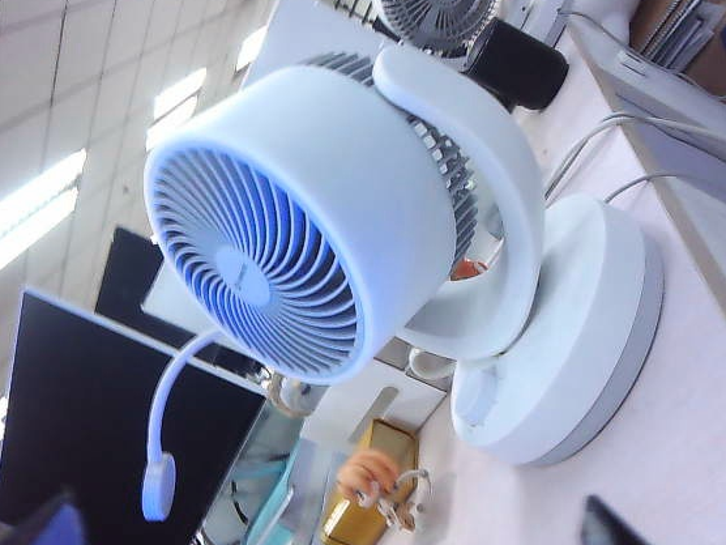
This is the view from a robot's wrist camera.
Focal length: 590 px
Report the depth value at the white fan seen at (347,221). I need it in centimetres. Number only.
32.1
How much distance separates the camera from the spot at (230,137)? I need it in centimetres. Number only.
32.7
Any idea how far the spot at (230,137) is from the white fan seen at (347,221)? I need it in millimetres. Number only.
79
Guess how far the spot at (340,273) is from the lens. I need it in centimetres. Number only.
33.8
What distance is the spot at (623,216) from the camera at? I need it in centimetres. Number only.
39.7
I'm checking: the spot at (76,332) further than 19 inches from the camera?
yep
